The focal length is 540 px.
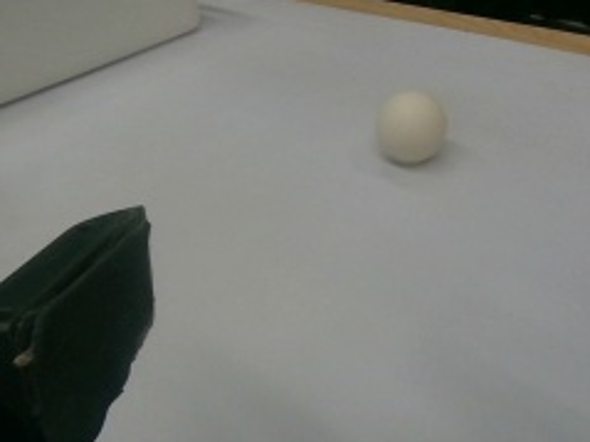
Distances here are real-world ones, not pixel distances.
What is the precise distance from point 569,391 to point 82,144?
31.5 cm

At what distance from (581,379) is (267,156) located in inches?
8.11

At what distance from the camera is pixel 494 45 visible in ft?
1.394

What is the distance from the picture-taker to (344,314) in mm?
225

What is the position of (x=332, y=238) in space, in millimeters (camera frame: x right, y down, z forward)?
(19, 8, 263)

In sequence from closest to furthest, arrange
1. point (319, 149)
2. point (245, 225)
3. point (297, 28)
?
point (245, 225) → point (319, 149) → point (297, 28)

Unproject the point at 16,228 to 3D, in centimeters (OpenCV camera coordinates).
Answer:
(-15.0, 0.4, 29.6)

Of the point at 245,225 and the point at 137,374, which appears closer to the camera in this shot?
the point at 137,374

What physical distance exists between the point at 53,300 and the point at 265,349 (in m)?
0.157

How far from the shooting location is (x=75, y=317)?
69 mm

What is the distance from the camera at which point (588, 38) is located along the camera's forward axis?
0.470 metres

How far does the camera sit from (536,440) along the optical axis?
175mm

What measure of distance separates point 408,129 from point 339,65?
159 millimetres

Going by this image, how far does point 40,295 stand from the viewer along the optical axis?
6.6 centimetres

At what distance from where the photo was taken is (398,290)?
232 mm

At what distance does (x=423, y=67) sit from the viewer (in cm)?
40.4

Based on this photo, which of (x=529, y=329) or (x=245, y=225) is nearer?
(x=529, y=329)

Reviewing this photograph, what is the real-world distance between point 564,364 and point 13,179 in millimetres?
315

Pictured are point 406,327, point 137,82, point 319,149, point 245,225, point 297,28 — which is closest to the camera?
point 406,327

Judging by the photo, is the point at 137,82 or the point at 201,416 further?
the point at 137,82

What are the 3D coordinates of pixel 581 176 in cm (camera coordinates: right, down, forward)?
(15.5, -2.4, 28.0)

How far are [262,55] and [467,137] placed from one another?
0.680 feet

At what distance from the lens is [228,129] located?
0.356m
